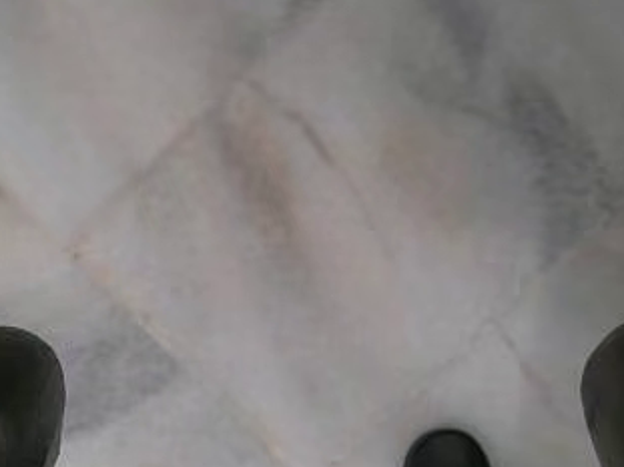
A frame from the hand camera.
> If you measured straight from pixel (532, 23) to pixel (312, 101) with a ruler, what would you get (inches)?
6.8 inches
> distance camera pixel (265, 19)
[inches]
25.2 inches
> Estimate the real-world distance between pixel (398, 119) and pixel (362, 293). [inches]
5.3 inches
